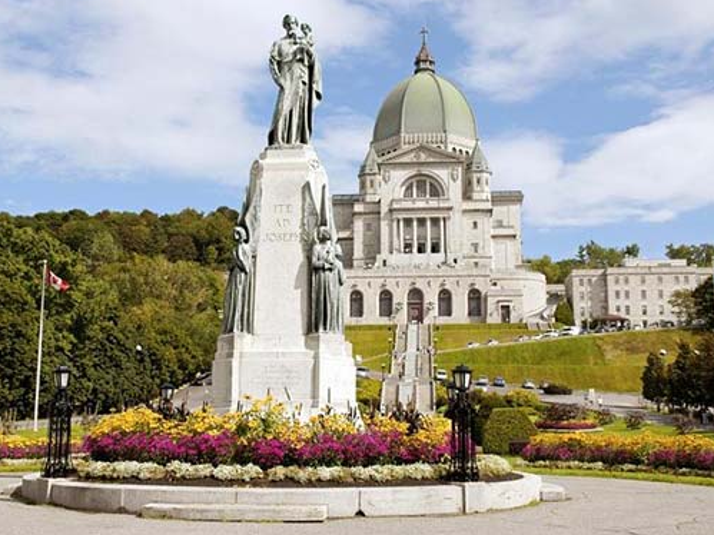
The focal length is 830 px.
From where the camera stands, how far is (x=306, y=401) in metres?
16.6

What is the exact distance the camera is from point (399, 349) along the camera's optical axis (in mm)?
72087

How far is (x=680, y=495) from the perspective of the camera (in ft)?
51.2

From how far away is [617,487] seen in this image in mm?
17138

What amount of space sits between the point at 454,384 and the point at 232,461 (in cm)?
395

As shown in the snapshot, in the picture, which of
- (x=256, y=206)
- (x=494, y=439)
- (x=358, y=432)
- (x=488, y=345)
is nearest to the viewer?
(x=358, y=432)

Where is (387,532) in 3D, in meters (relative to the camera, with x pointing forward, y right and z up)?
(10.40, 0.38, -3.33)

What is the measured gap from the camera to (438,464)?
514 inches

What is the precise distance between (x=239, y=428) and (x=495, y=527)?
425 centimetres

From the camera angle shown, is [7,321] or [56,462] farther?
[7,321]

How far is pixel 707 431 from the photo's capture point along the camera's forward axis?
34881 mm

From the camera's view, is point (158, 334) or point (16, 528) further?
point (158, 334)

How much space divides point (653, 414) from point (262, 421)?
39360 millimetres

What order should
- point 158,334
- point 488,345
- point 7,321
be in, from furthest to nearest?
point 488,345, point 158,334, point 7,321

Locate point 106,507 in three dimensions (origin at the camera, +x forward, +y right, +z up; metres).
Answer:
(11.86, -3.60, -3.45)

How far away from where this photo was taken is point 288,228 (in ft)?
58.4

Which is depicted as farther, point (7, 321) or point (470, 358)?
point (470, 358)

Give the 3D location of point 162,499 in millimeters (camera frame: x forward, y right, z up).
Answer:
(11581, -2733, -3265)

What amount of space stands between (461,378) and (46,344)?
36.7 metres

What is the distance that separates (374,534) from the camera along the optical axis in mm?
10268

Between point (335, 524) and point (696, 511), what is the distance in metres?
6.20

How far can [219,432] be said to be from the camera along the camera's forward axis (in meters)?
13.1

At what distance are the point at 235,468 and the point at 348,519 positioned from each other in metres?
1.99
